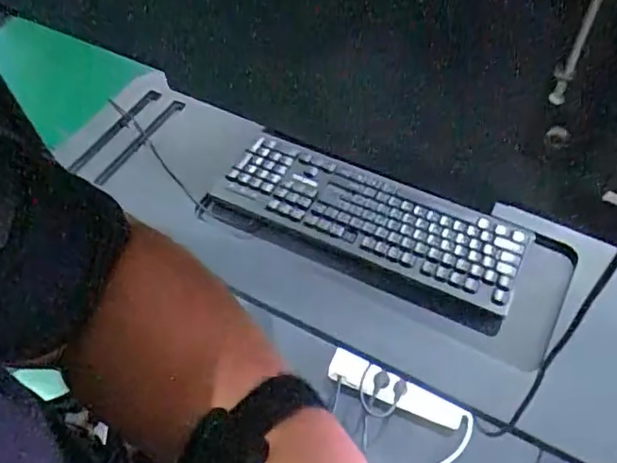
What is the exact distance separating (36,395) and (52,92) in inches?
35.41

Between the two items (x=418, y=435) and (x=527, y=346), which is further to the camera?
(x=418, y=435)

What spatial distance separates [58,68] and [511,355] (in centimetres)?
86.7

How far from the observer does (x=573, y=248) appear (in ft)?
2.503

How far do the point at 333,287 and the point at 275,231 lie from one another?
11.5cm

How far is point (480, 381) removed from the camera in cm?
67.2

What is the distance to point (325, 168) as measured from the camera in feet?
2.702

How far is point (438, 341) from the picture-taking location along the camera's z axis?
708 mm

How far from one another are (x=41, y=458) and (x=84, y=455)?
21 millimetres

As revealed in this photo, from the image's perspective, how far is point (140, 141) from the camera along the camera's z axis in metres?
0.937

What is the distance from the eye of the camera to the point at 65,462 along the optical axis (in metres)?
0.301

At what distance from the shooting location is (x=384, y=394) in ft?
3.809

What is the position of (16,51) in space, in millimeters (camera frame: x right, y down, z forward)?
(-518, -320, 1065)

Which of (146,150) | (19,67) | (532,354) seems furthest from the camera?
(19,67)

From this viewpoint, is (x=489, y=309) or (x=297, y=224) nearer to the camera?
(x=489, y=309)

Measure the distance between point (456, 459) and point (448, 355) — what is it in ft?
1.666

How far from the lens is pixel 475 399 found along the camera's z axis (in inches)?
26.29

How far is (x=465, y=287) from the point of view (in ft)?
2.365

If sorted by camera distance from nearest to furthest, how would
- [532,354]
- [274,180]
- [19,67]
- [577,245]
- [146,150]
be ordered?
[532,354]
[577,245]
[274,180]
[146,150]
[19,67]

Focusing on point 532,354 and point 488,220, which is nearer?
point 532,354

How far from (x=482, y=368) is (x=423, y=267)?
13.9 cm

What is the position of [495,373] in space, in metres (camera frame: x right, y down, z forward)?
(0.213, 0.162, 0.676)

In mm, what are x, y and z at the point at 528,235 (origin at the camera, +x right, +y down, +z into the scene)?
(281, 5, 754)
